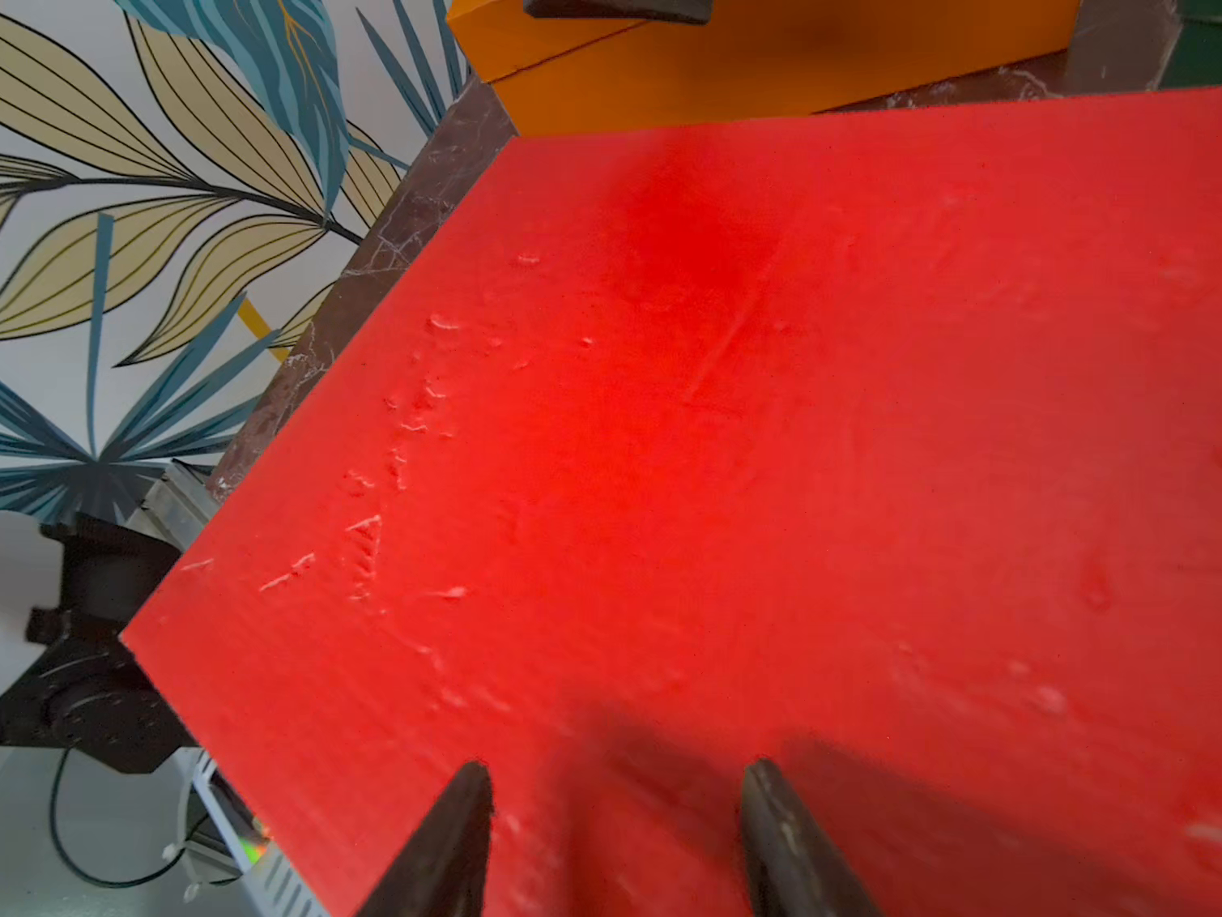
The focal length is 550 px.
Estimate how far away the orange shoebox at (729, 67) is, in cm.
33.3
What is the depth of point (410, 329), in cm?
21.8
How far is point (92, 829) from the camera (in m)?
0.382
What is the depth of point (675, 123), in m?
0.373
